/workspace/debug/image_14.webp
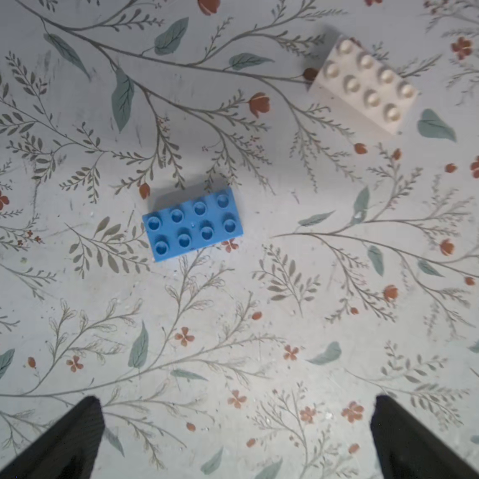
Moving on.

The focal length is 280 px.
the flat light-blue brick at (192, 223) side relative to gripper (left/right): Left.
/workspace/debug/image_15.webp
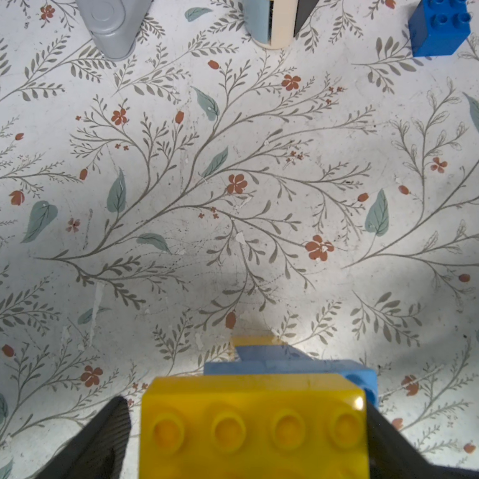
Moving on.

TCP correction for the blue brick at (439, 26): 15 cm right, then 13 cm up.
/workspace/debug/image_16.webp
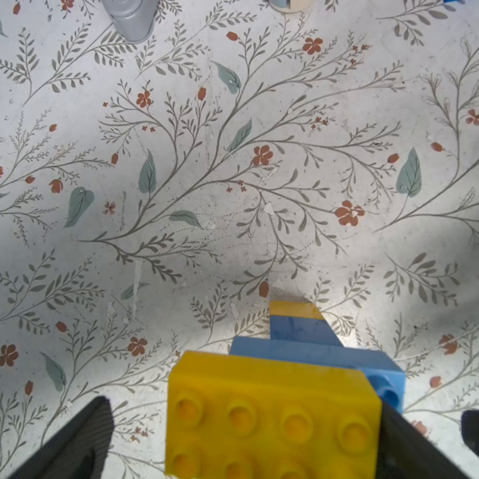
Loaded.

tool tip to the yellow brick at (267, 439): 2 cm.
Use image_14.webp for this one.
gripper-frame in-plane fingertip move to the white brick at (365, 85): 9 cm right, then 10 cm up.
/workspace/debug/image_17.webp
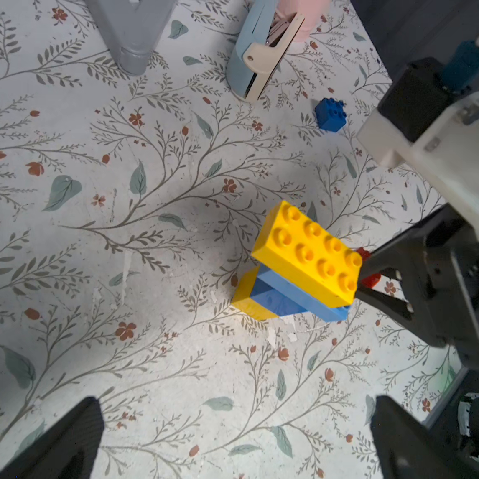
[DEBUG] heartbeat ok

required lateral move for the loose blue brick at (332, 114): Right.
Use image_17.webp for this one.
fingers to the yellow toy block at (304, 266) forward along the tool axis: 8 cm.
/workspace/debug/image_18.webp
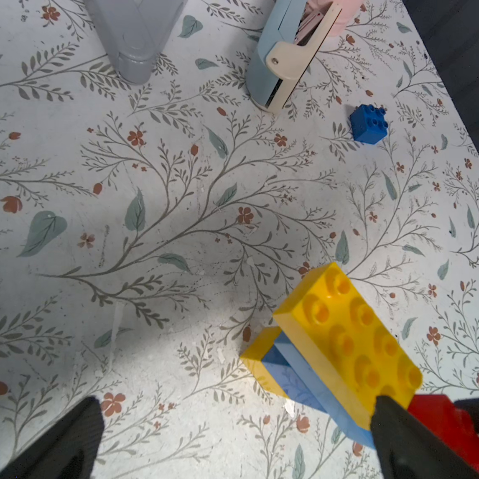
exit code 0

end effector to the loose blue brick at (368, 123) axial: 27 cm.
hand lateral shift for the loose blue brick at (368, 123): 15 cm right.
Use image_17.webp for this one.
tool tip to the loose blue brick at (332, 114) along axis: 34 cm.
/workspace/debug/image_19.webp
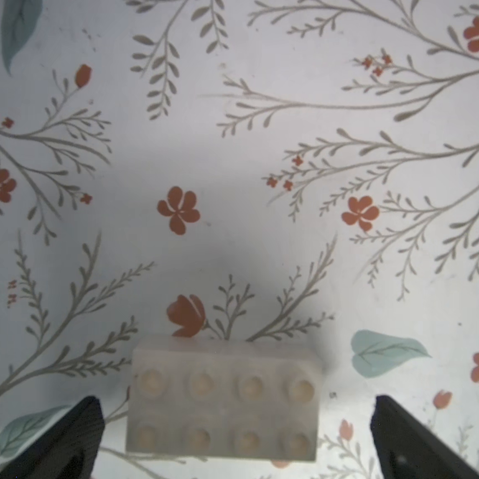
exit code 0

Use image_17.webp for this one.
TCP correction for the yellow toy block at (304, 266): 4 cm right, then 1 cm up.
